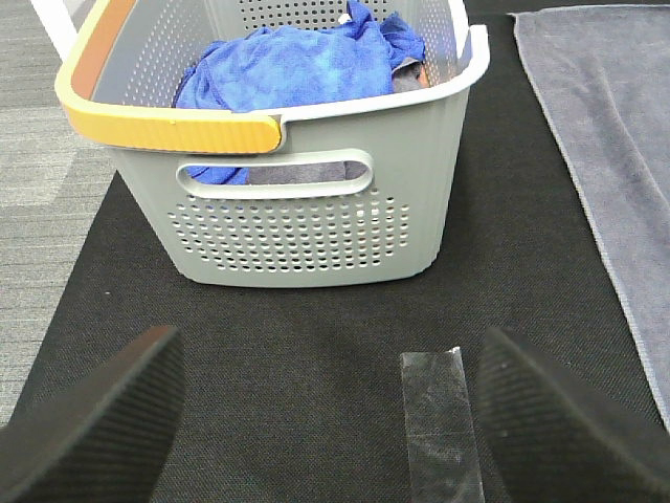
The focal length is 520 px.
**Question:** Report the distance the bright blue cloth at x=294, y=63 lies ahead of the fingertips along the gripper's heading. Round it. Tell me briefly.
**Answer:** Estimated 41 cm.

**Question:** What distance along the pointing axis separates the jaws from the perforated grey plastic basket at x=305, y=232? Round it. Tell me briefly.
**Answer:** 24 cm from the fingertips.

**Question:** Which way should the end effector shift to line up with the bright blue cloth at x=294, y=63, left or right? Tell me briefly.
**Answer:** Should be left.

**Question:** Which side would I find the perforated grey plastic basket at x=305, y=232 on relative to my fingers, left or right? Tell me briefly.
**Answer:** Easy: left.

